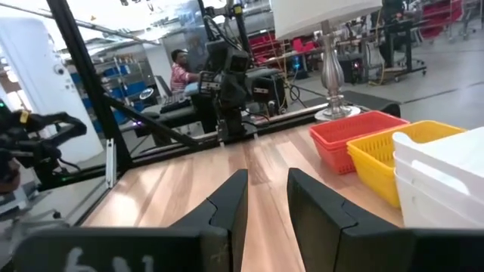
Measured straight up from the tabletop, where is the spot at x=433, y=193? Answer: 3 in
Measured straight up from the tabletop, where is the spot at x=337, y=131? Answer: 2 in
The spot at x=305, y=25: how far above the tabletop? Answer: 11 in
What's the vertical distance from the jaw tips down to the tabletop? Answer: 8 in
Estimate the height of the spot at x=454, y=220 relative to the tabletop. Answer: 3 in
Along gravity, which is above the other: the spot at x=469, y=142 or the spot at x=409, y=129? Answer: The spot at x=469, y=142
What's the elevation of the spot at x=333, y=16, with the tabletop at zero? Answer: 11 in
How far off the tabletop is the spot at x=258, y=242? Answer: 0 in
